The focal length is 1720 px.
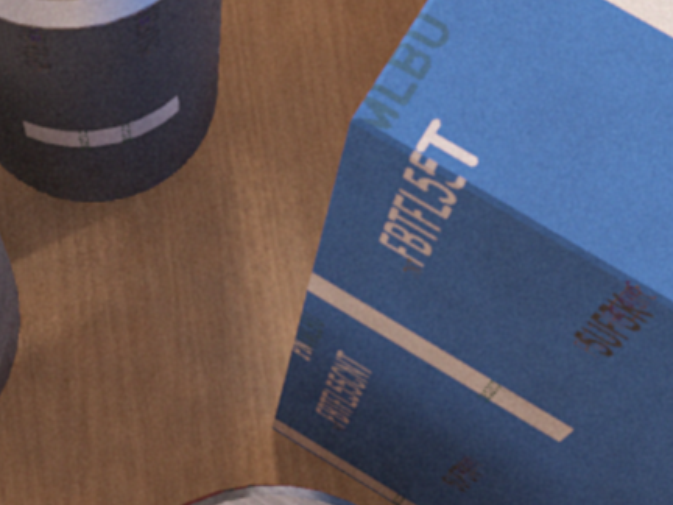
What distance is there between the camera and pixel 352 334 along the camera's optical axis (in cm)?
31.4

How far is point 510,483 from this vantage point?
347 millimetres

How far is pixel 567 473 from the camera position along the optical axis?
1.035ft

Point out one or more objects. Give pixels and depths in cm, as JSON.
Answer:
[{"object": "can", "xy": [75, 52], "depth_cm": 34.8}]

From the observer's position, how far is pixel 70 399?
1.426ft

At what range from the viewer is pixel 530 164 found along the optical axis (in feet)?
0.730

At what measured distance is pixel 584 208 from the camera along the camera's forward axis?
0.727ft

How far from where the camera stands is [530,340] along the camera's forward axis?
261 millimetres

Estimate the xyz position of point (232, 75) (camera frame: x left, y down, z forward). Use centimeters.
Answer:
(2.8, -4.8, 46.3)

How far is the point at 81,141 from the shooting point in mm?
399

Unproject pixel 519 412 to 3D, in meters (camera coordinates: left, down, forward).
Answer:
(-0.031, 0.027, 0.298)
